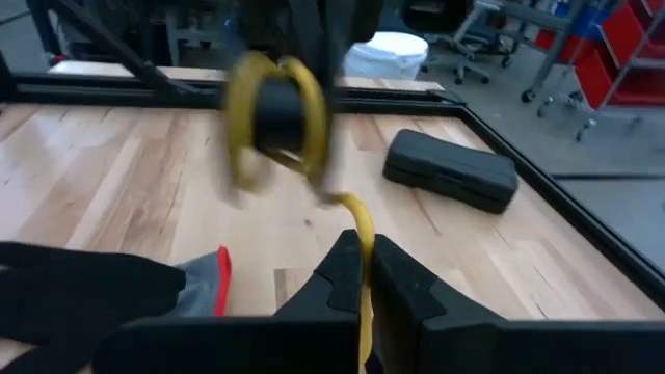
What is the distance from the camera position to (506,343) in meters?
0.04

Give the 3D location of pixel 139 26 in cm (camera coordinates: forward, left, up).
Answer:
(201.7, 118.1, 98.4)

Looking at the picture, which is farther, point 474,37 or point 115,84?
point 474,37

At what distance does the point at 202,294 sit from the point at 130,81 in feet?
1.41

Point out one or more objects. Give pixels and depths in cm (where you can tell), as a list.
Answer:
- yellow cord (363, 241)
- black case (451, 170): 39.7 cm

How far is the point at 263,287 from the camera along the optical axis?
281 millimetres

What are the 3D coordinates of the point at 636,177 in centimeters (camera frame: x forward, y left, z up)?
(215.4, -195.9, 7.4)

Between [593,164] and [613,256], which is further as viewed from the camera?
[593,164]

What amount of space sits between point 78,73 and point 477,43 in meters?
3.48

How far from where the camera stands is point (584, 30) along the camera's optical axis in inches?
101.02

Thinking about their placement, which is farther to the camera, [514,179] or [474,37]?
[474,37]

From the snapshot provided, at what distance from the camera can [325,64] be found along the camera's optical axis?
12.8 centimetres

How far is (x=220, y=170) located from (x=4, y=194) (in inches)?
8.01

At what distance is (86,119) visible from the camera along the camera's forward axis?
1.492 ft

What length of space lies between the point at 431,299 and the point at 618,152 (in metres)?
3.15

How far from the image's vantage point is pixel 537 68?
3510mm

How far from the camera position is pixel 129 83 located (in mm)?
516

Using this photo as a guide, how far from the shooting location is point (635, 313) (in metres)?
0.31
